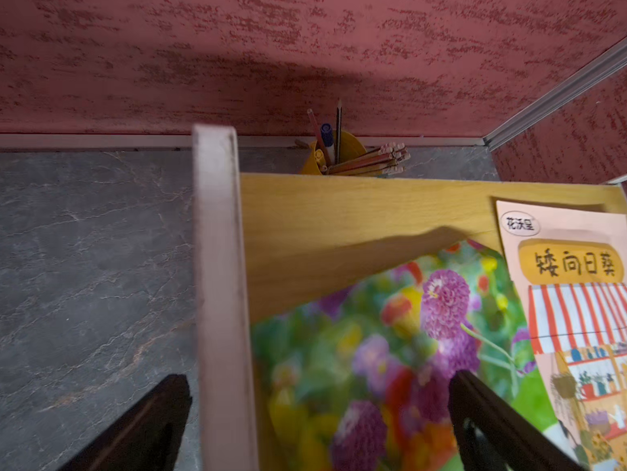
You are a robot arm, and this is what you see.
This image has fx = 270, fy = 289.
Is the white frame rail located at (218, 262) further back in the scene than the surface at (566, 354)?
No.
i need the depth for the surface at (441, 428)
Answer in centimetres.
Depth: 8.9 cm.
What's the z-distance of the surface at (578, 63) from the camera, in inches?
20.3 in.
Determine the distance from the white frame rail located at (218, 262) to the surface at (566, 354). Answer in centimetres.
About 16.5 cm, straight-line.
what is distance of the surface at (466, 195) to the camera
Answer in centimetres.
14.0 cm from the camera.
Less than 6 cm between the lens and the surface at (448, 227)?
No.
